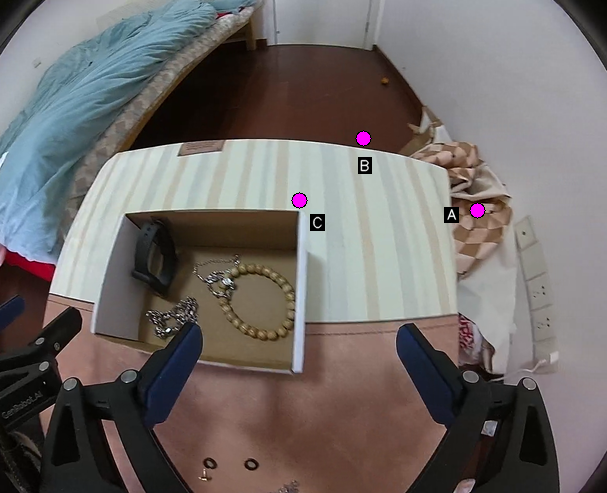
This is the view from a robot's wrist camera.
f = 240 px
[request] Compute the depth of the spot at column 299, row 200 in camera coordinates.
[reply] 28.0 cm
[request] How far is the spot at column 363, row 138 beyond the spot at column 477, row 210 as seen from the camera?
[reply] 45.6 cm
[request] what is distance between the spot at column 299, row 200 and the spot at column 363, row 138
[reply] 89.1 cm
